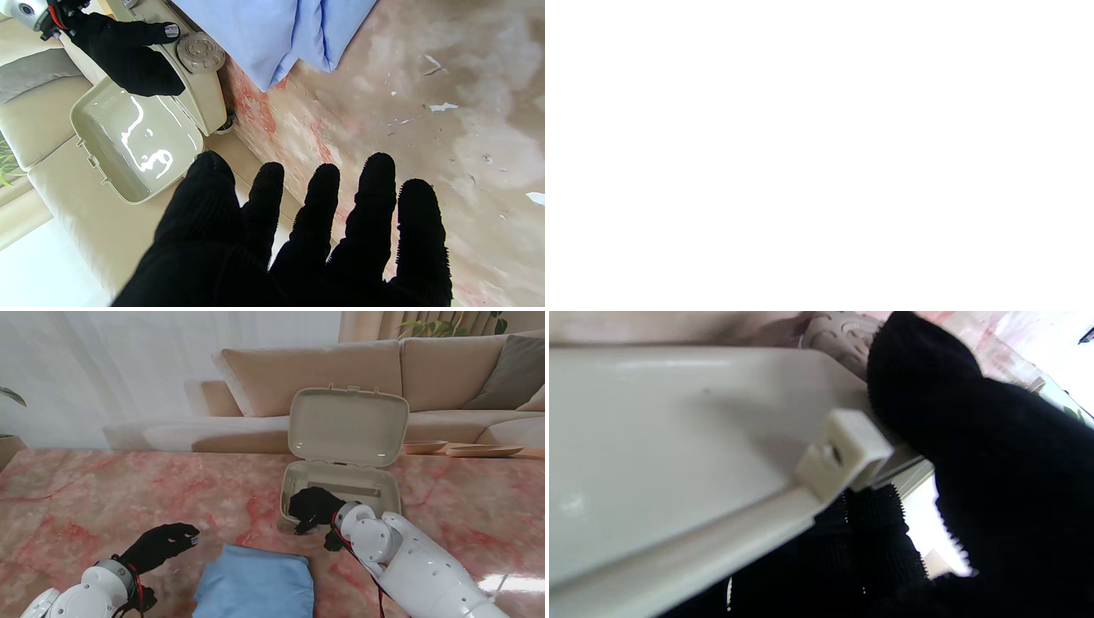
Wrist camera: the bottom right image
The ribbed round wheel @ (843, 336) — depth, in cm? It's 11.2 cm away.
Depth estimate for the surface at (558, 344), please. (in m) Depth: 0.067 m.
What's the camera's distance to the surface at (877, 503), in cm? Roughly 10.3 cm.
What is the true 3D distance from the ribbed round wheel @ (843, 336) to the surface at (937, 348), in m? Looks like 0.047 m.
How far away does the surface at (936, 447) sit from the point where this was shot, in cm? It's roughly 6.9 cm from the lens.
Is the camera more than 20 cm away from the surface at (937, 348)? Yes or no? no
